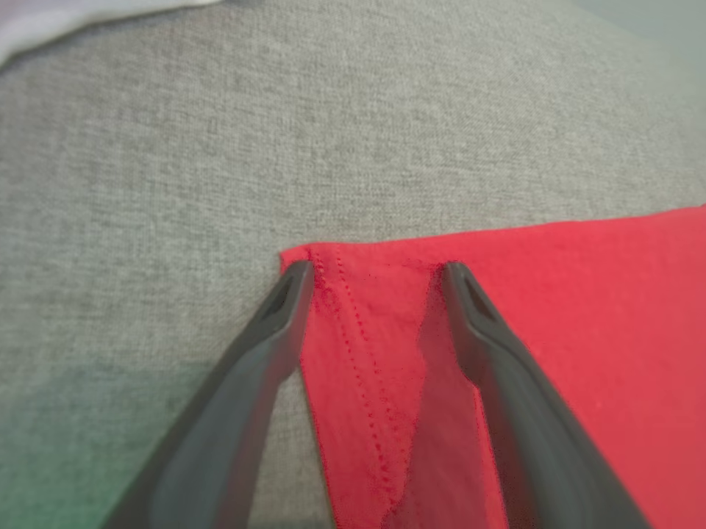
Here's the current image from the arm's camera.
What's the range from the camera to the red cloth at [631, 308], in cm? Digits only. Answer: 12.5
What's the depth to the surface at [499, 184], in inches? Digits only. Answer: 4.6
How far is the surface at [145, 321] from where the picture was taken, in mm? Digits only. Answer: 77
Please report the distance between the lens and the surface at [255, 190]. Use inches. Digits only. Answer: 3.6
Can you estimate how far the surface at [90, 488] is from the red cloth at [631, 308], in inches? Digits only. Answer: 6.4
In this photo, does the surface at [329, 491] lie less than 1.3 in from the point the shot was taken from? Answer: Nope
